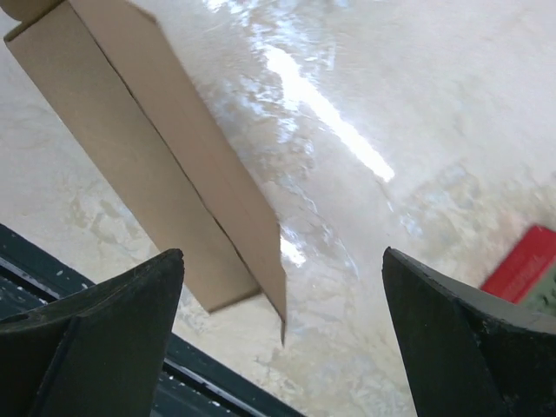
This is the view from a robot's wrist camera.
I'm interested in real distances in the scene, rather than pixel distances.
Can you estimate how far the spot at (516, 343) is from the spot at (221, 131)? 24 centimeters.
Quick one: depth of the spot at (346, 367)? 36 centimeters.
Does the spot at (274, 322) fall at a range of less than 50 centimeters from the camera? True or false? True.
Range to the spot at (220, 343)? 33 centimeters.
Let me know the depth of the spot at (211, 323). 33 centimeters.
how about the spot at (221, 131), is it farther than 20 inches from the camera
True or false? False.
